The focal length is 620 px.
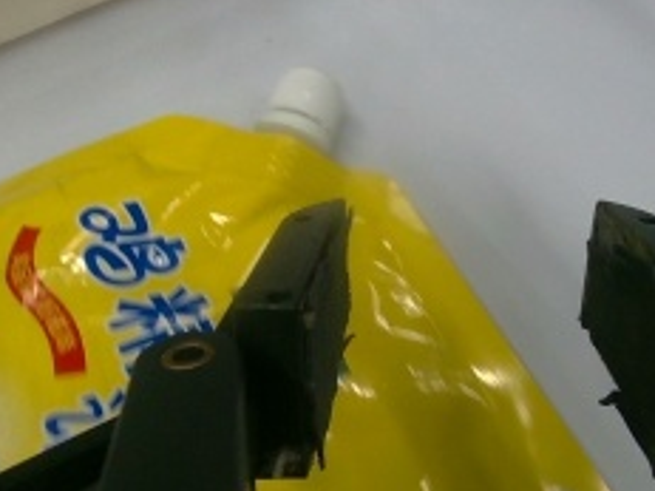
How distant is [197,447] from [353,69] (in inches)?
6.20

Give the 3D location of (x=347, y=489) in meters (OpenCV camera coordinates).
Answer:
(0.005, 0.052, 0.134)

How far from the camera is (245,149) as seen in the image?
165 mm

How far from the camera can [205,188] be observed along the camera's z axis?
6.28 inches

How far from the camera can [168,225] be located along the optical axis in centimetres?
15.6

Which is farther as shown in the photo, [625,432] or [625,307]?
[625,432]

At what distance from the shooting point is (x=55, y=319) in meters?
0.144

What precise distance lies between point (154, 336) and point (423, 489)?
0.068 meters

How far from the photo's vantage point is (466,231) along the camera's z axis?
0.177 meters

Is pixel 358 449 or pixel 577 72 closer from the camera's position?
pixel 358 449

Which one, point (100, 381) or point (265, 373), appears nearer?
point (265, 373)

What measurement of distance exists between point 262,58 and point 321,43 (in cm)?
2.0

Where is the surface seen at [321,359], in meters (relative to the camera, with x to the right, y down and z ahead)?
(0.000, 0.015, 0.081)

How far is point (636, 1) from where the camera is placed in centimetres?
21.3

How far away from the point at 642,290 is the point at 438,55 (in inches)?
5.49

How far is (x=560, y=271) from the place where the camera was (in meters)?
0.172

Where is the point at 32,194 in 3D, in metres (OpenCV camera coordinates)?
(-0.071, -0.013, 0.160)

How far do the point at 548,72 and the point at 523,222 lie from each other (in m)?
0.058

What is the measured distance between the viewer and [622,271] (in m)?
0.085

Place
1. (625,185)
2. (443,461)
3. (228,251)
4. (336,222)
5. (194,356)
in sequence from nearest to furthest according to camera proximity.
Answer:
(194,356) < (336,222) < (443,461) < (228,251) < (625,185)

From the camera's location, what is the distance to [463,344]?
143 mm

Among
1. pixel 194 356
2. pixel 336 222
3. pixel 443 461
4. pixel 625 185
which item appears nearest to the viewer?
pixel 194 356

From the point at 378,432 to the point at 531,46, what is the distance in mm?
140
